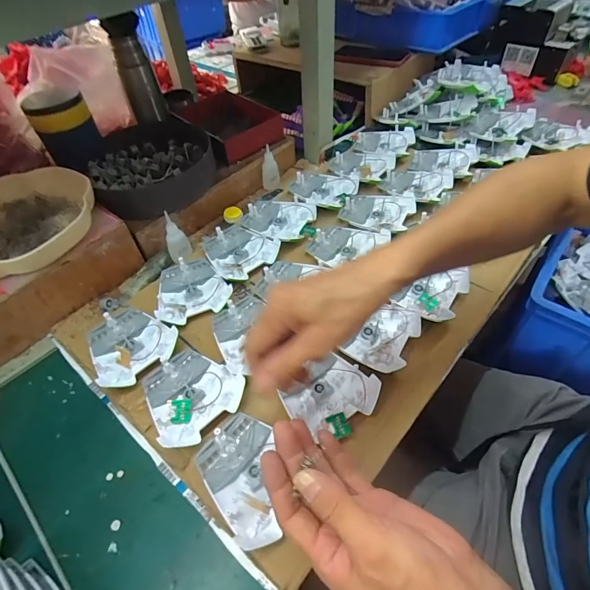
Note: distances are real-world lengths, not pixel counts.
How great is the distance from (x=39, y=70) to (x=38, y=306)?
1.390 feet

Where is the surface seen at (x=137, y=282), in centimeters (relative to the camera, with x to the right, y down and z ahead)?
(-22.8, -1.8, 54.1)

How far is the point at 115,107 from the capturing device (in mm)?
770

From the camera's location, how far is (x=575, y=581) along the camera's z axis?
342 mm

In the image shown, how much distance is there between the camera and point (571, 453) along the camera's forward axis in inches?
16.09

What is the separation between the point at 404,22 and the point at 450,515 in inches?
36.17

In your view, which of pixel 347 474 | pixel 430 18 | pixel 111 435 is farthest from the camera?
pixel 430 18

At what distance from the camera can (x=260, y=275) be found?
1.773 feet

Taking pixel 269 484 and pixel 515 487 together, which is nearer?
pixel 269 484

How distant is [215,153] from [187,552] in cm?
56.8

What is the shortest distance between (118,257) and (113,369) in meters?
0.170

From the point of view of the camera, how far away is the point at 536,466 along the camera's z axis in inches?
16.75

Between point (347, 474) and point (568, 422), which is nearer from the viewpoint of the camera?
point (347, 474)

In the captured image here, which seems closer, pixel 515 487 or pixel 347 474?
pixel 347 474

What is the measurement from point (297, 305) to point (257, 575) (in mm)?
243

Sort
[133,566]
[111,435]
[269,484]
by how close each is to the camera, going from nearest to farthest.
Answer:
[269,484] < [133,566] < [111,435]

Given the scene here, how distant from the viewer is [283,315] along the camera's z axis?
28.3 cm

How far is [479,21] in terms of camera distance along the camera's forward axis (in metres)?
0.906

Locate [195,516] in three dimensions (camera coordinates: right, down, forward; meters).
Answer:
(-0.097, 0.214, 0.361)

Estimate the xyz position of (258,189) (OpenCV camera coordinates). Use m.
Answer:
(-0.068, -0.197, 0.698)

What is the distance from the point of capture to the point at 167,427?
1.290 feet

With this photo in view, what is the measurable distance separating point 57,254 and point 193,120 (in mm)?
396

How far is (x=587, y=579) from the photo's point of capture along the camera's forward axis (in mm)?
330
